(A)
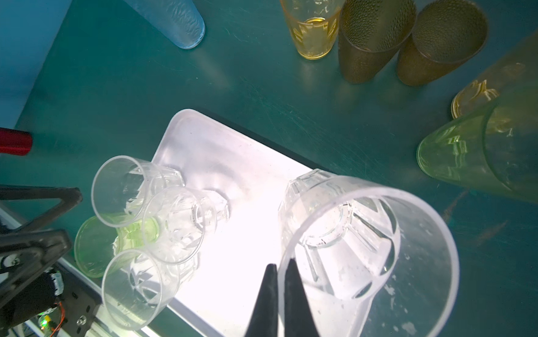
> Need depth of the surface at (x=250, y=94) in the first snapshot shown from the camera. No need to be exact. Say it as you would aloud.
thirty-three centimetres
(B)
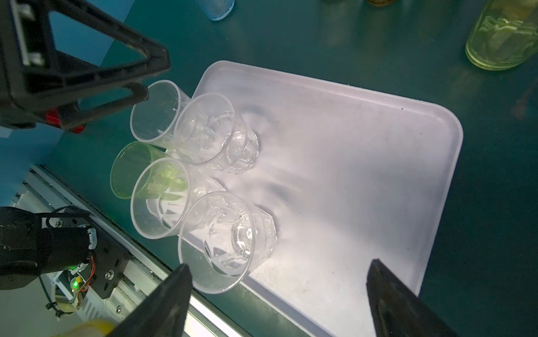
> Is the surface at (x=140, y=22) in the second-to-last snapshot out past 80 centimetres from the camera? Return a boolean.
false
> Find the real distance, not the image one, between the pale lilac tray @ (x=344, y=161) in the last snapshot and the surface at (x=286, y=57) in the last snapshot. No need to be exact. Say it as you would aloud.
nineteen centimetres
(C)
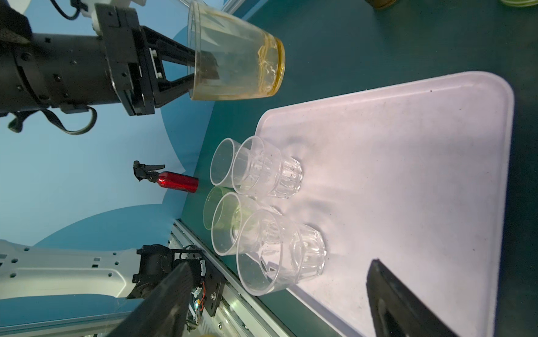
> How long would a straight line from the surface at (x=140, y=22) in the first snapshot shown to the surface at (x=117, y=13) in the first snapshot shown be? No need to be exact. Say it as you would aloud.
six centimetres
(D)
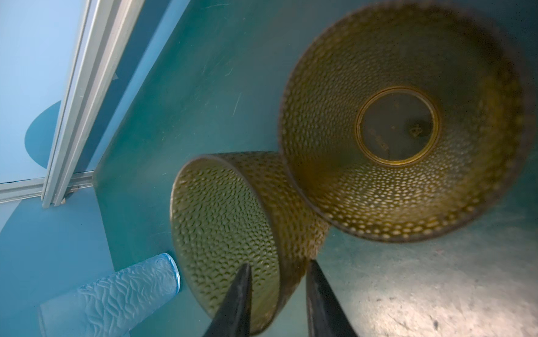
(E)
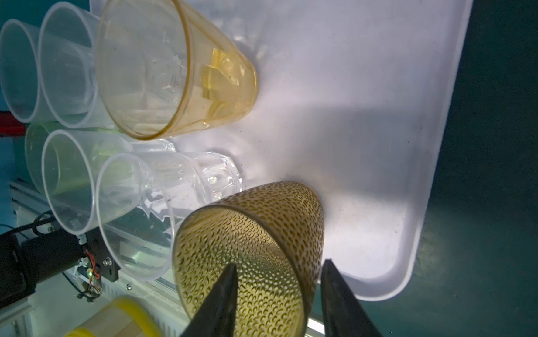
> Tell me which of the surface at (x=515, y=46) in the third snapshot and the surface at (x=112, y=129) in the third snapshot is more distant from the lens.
the surface at (x=112, y=129) in the third snapshot
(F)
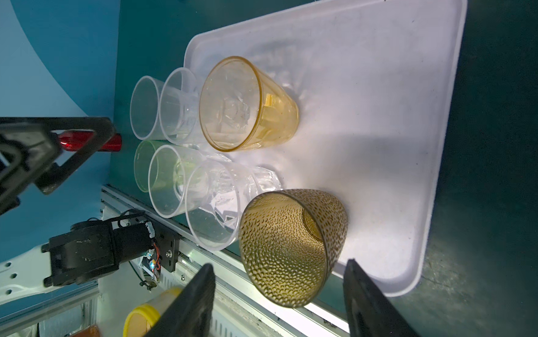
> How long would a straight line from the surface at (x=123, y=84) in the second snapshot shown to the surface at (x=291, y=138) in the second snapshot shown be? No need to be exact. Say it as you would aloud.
twenty centimetres
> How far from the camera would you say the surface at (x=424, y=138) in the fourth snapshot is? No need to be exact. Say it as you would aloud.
twelve centimetres
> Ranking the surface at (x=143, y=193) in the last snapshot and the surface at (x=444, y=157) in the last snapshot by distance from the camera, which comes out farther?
the surface at (x=143, y=193) in the last snapshot
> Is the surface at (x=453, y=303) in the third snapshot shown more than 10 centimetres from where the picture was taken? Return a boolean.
true
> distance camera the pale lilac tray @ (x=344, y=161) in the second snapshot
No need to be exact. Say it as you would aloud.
twenty-six centimetres
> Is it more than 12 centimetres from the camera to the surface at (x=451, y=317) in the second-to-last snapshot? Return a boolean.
true
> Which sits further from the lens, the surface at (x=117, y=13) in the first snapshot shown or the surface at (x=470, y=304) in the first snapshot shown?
the surface at (x=117, y=13) in the first snapshot shown
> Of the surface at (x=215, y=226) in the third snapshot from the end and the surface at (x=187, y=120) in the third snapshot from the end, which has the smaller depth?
the surface at (x=215, y=226) in the third snapshot from the end
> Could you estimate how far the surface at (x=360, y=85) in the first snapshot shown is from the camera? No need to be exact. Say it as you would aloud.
twenty-nine centimetres
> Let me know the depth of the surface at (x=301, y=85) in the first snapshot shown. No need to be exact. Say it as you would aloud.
thirty-one centimetres
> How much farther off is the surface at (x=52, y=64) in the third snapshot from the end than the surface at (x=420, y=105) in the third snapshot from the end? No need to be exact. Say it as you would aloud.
fifteen centimetres
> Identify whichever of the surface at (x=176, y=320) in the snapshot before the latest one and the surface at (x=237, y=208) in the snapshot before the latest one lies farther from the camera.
the surface at (x=176, y=320) in the snapshot before the latest one
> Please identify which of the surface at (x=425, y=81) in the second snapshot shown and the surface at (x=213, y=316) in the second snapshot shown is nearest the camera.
the surface at (x=425, y=81) in the second snapshot shown
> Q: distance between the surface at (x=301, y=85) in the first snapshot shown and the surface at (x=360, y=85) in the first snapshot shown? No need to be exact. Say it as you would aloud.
nine centimetres
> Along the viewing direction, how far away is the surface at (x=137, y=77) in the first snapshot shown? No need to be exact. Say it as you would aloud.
thirty-eight centimetres
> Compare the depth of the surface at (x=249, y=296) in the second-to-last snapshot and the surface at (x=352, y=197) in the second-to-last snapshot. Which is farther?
the surface at (x=352, y=197) in the second-to-last snapshot
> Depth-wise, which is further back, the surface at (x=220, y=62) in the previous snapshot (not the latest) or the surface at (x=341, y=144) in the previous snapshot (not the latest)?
the surface at (x=341, y=144) in the previous snapshot (not the latest)
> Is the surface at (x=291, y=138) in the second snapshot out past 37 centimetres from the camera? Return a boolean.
false
